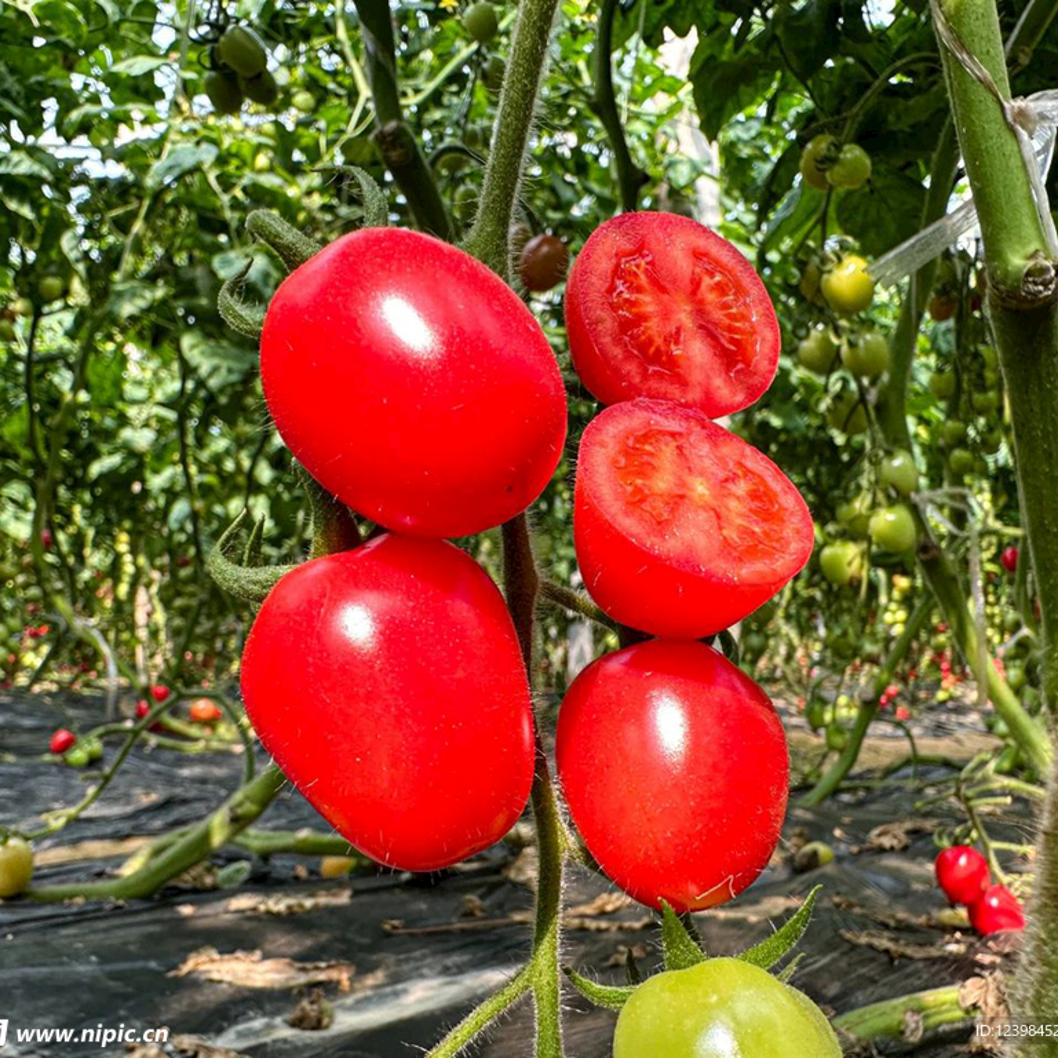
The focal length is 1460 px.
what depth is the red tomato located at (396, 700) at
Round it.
18 centimeters, roughly.
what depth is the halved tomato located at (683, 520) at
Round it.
19 centimeters, roughly.
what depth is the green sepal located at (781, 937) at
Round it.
19 centimeters, roughly.
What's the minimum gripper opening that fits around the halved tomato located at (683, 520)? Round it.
Roughly 3 centimeters.
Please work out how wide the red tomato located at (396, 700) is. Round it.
I'd say 3 centimeters.
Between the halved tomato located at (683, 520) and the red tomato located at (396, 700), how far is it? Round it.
The distance is about 4 centimeters.
